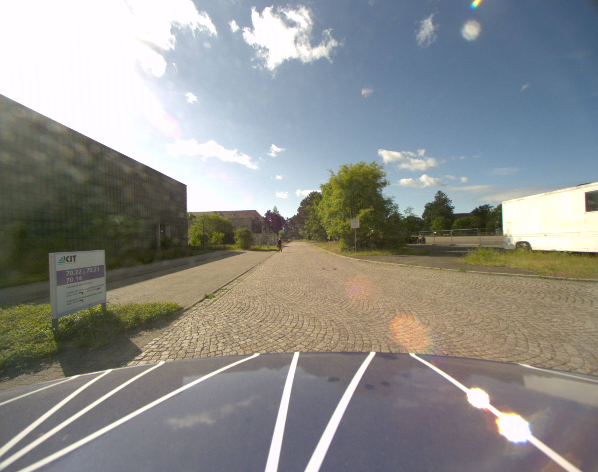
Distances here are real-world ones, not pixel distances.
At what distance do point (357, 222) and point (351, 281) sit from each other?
10425 millimetres

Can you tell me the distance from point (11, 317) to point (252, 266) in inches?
390

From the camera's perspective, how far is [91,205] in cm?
1879

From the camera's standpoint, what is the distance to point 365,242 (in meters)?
18.8

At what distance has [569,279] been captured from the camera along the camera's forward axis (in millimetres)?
7589

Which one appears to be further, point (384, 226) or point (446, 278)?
point (384, 226)

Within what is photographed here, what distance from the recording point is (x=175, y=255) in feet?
61.7

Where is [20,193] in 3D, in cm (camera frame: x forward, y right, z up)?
(1395, -1740, 266)

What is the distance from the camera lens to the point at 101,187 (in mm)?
19858

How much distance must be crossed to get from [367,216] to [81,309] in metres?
17.8

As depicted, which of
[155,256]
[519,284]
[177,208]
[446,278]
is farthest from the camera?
[177,208]

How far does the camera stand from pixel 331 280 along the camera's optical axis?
8831 millimetres

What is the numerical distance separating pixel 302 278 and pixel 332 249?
51.3 feet

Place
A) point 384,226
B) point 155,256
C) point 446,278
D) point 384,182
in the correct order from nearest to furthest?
point 446,278 < point 155,256 < point 384,226 < point 384,182

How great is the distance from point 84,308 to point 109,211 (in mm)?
21960

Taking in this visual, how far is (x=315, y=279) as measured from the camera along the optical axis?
9.10m

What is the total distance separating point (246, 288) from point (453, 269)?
9.43 metres

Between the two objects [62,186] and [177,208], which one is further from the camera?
[177,208]

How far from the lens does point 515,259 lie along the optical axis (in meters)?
12.0

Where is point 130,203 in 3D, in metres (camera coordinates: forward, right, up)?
(23.32, -17.56, 3.41)

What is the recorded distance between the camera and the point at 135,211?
23948 millimetres

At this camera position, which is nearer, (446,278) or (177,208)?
(446,278)

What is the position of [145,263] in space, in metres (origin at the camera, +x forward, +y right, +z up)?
(14.67, -10.13, -1.83)
